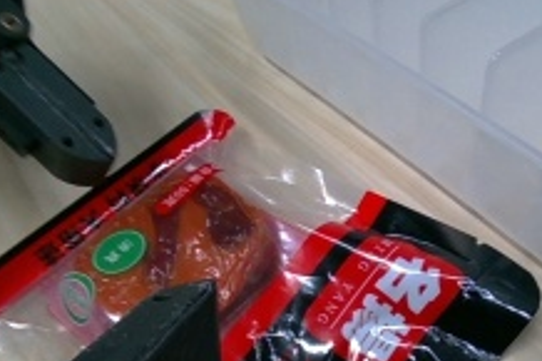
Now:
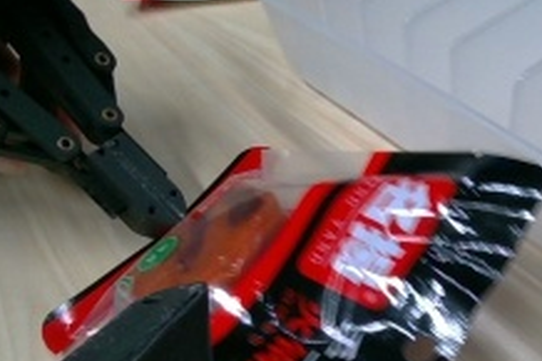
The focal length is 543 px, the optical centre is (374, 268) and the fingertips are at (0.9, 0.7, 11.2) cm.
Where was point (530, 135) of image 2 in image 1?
[503, 119]
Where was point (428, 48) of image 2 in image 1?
[397, 24]
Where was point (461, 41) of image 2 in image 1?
[431, 17]
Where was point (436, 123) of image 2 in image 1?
[404, 104]
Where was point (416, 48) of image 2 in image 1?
[384, 24]
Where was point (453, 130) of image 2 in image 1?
[422, 112]
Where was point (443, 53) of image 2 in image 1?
[413, 30]
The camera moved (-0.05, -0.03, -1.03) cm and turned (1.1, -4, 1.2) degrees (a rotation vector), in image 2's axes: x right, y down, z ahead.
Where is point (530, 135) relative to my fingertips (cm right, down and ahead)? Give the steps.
Same point in image 1: (503, 119)
Lens distortion: small, but the shift is too small to rely on once the turn is undone
Depth ≈ 16.3 cm
Right of the camera = (x - centre x) × depth / focal length = (530 - 374) × 16.3 / 543 = 4.7 cm
Down from the camera = (y - centre y) × depth / focal length = (135 - 268) × 16.3 / 543 = -4.0 cm
Offset = (right, down, depth) - fingertips = (4.7, -4.0, 16.3) - (0.9, 0.7, 11.2) = (3.8, -4.7, 5.1) cm
Between the fingers? no
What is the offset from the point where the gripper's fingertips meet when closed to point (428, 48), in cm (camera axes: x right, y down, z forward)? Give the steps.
Same point in image 1: (397, 24)
Lens distortion: small
Corrected for the turn = (397, 24) rotated by (-1.1, 4, -1.2) degrees = (430, 34)
Parallax in y = 34 - 48 = -14 px
Pixels from centre = 34 - 268 = -234 px
Depth = (focal length × move down - pixels from centre × move ahead) / parallax = (543 × (-0.03) - (-234) × (-1.03)) / (-14) = (-16.29 - 241.02) / (-14) = -257.31 / (-14) = 18.4 cm
Right of the camera = (x - centre x) × depth / focal length = (428 - 374) × 18.4 / 543 = 1.8 cm
Down from the camera = (y - centre y) × depth / focal length = (48 - 268) × 18.4 / 543 = -7.5 cm
Offset = (right, down, depth) - fingertips = (1.8, -7.5, 18.4) - (0.9, 0.7, 11.2) = (0.9, -8.2, 7.2) cm
Between the fingers? no
